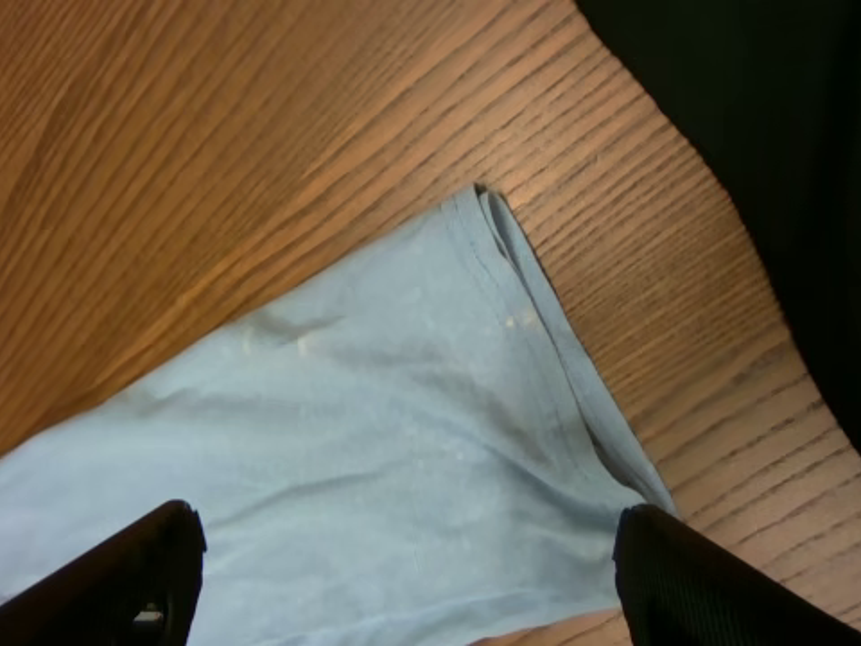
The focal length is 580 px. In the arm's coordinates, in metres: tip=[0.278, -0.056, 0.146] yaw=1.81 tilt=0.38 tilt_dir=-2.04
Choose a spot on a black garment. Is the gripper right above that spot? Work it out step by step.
Black garment: pixel (820, 92)
Where the gripper would land: (518, 345)
Gap right in the image ~ 0.096 m
Gap up in the image ~ 0.092 m
Image right, in the arm's axes = (cos(yaw), sin(yaw)) = (cos(1.81), sin(1.81)) = (-0.237, 0.972)
Image up, in the arm's axes = (-sin(yaw), cos(yaw)) = (-0.972, -0.237)
Move = gap right * image right + gap up * image up = 0.096 * (-0.237, 0.972) + 0.092 * (-0.972, -0.237) = (-0.112, 0.072) m
Target = tip + move = (0.278, -0.056) + (-0.112, 0.072) = (0.166, 0.016) m
Distance to move = sqrt((-0.112)**2 + 0.072**2) = 0.133 m
Lined up (within 0.02 m)? 0.133 >= 0.02, so no
